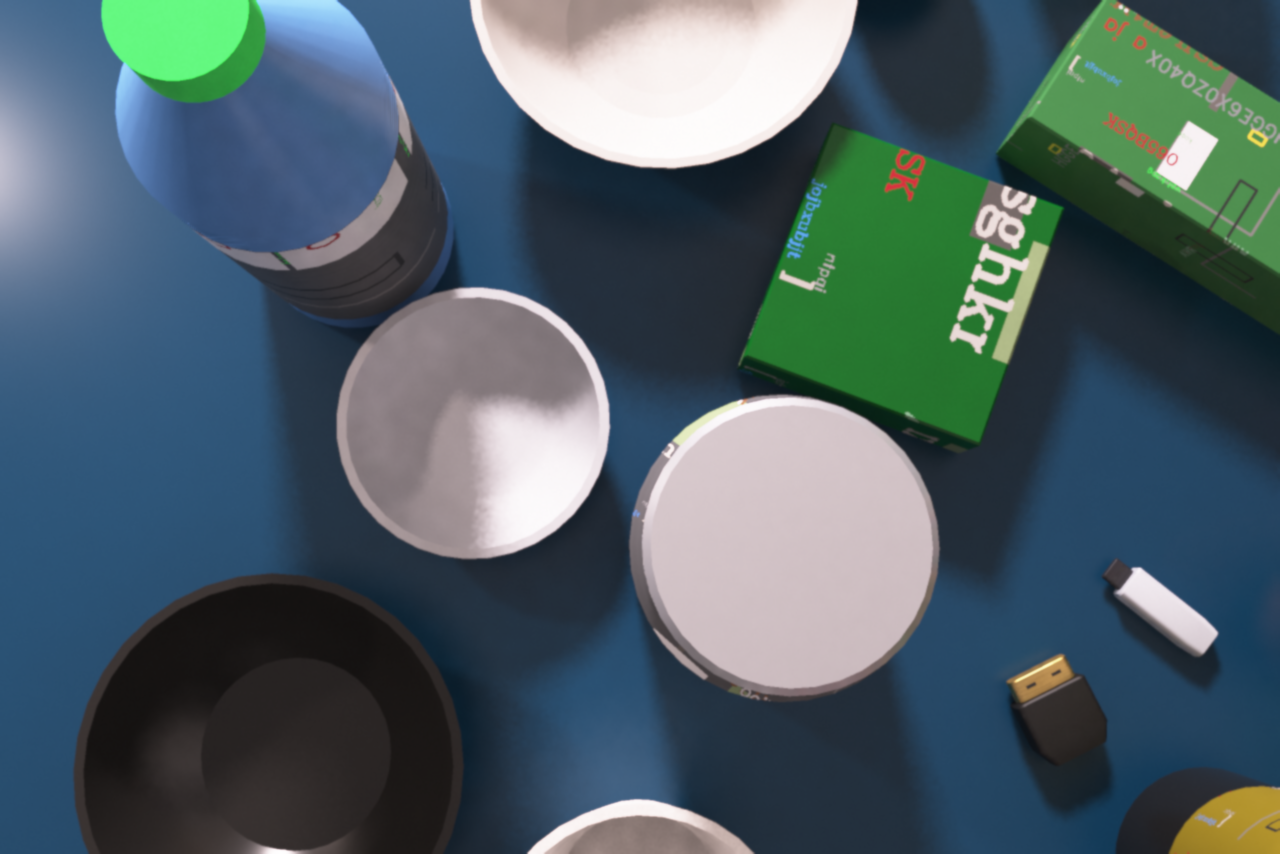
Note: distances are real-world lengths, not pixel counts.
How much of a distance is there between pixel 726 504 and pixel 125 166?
262mm

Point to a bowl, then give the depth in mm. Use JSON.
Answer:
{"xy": [472, 423], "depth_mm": 442}

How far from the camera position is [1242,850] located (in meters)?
0.357

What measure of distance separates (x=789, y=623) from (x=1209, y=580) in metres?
0.199

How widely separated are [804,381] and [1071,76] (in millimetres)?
127

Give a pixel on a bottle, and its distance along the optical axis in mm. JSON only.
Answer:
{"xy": [282, 149], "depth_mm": 307}

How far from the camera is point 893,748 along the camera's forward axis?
435 millimetres

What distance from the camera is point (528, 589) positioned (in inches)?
17.32

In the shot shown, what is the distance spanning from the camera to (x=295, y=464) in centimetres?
44.4

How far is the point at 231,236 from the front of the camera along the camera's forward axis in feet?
1.073

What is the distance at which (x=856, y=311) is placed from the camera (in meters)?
0.421

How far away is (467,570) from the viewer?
440mm

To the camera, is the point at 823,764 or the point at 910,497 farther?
the point at 823,764

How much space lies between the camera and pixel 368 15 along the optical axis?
46.0 cm

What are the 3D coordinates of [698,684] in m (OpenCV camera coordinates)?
(0.019, 0.084, 0.437)

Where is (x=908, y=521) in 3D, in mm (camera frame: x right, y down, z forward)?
(64, 23, 318)

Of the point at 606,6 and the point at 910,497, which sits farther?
the point at 606,6

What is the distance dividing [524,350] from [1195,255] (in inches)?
8.72

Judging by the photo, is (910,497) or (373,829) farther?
(373,829)
